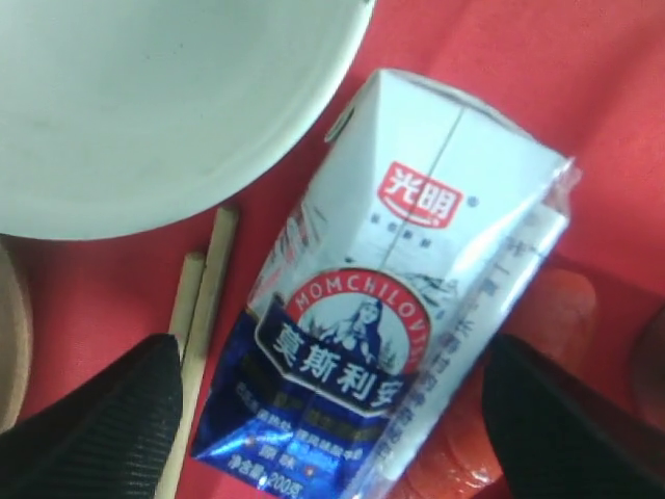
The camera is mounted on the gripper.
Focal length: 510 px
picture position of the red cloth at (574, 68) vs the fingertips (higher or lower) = Higher
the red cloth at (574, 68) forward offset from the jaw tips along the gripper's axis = 46mm
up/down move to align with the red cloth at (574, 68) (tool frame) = Up by 65mm
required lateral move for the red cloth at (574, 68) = Right
